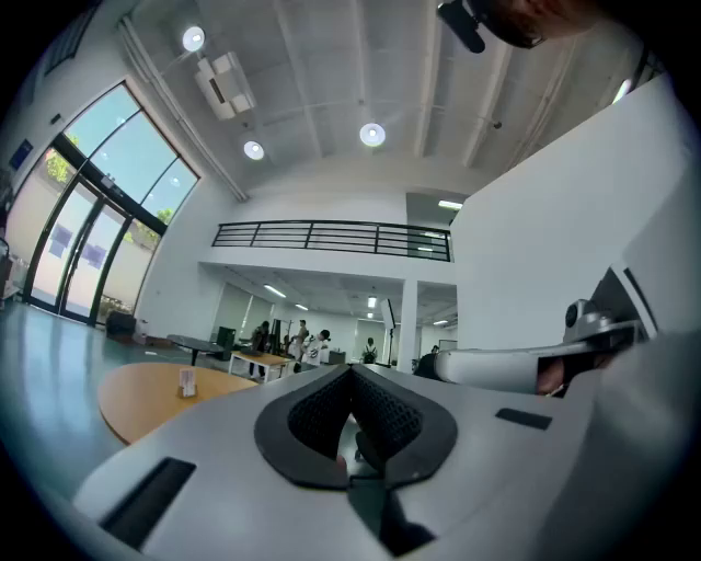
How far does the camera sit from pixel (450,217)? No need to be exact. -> About 4.1 m.
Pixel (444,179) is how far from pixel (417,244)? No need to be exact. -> About 2.1 m.
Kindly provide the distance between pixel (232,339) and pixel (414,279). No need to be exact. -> About 5.2 m.
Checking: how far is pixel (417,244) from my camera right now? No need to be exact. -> About 3.2 m.
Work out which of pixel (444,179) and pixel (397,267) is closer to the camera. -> Pixel (397,267).
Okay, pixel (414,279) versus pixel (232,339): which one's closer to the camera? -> Pixel (414,279).
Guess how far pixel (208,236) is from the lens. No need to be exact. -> About 3.6 m.
